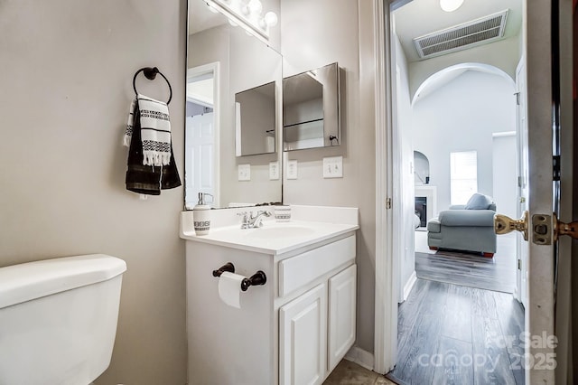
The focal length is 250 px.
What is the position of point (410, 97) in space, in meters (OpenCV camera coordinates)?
(1.54, -1.20, 3.20)

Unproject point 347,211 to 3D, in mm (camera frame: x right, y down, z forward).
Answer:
(363, 115, 1576)

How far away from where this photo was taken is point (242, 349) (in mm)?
1050

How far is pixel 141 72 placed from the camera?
1.13 meters

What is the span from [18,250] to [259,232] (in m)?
0.96

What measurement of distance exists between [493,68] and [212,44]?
3.25 m

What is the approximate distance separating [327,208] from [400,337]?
1113 millimetres

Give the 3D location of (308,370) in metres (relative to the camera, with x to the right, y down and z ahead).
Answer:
(0.09, 0.79, 1.13)

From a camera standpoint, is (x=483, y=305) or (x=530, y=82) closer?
(x=530, y=82)

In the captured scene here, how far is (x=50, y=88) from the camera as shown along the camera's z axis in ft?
2.93

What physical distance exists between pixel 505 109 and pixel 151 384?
8227 mm

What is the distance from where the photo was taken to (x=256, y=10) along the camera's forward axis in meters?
1.69

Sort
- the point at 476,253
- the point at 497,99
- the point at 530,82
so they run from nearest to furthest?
1. the point at 530,82
2. the point at 476,253
3. the point at 497,99

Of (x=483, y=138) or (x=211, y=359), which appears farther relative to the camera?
(x=483, y=138)

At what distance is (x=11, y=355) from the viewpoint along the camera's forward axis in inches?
26.2

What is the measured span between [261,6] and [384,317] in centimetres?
214

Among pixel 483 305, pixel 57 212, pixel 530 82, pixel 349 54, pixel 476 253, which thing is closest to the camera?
pixel 530 82

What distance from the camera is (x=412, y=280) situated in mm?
2850

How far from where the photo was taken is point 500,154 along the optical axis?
648 cm

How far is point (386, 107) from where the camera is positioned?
1.47m

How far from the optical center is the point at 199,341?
122 centimetres

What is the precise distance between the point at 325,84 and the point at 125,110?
116cm

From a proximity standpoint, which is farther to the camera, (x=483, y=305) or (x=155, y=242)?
(x=483, y=305)
